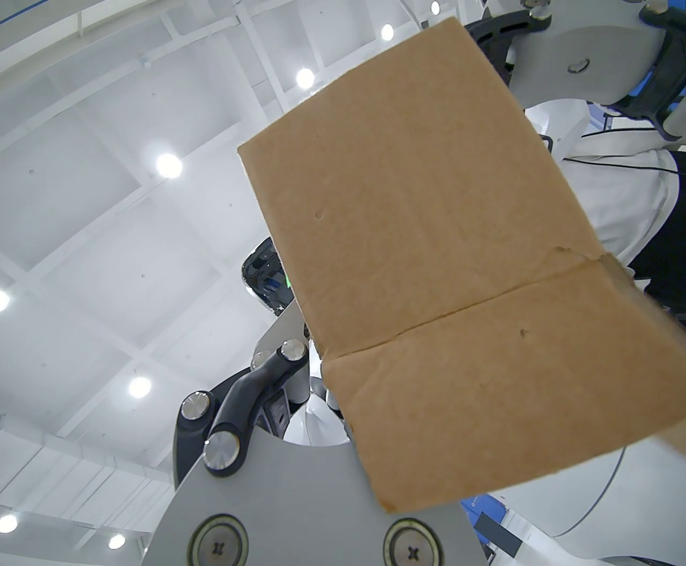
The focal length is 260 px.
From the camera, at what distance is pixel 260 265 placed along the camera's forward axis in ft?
1.857

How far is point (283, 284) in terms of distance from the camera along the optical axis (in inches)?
22.71

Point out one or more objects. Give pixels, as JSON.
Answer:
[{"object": "carton", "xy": [429, 242]}]
